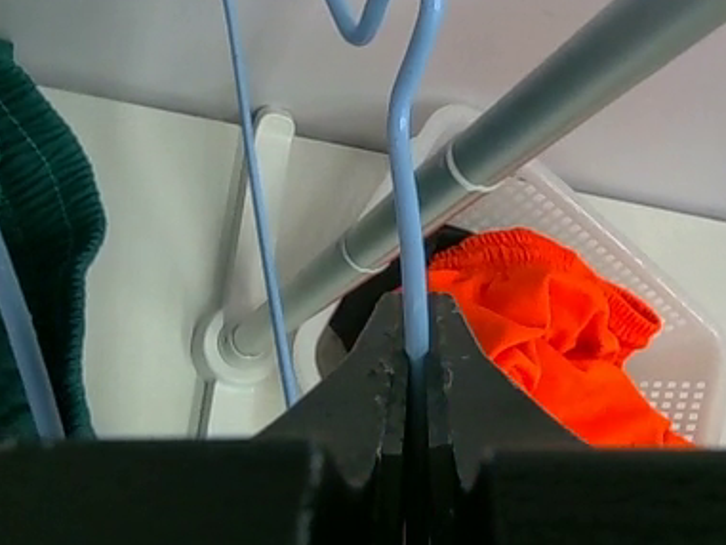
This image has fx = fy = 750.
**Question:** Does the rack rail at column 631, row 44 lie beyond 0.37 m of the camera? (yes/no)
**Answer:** no

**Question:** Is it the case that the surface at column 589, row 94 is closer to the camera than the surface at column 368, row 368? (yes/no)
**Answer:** no

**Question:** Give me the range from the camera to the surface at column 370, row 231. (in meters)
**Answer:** Its depth is about 0.301 m.

